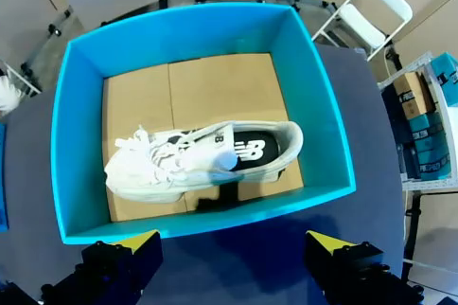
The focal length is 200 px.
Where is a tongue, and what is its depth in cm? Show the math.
Location: (213, 152)
Edges: (209, 134), (209, 170)
Apparent span = 170 - 134 = 36 px
Real span ~ 4.3 cm
Distance from the camera = focal length * real span / apparent span = 200 * 4.3 / 36 = 23.9 cm
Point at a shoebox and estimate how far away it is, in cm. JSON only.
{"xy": [167, 37], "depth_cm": 27.2}
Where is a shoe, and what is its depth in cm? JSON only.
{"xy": [154, 168], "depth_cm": 23.6}
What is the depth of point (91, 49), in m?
0.23
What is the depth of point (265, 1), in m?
1.38
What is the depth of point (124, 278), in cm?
6.4
